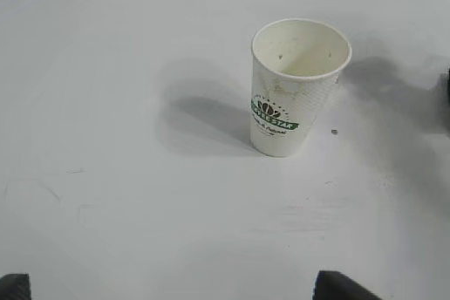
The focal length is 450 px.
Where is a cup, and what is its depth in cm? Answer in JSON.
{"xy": [299, 54], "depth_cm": 43.6}
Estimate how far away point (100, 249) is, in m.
0.424
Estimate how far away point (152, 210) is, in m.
0.449
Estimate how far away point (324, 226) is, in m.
0.434
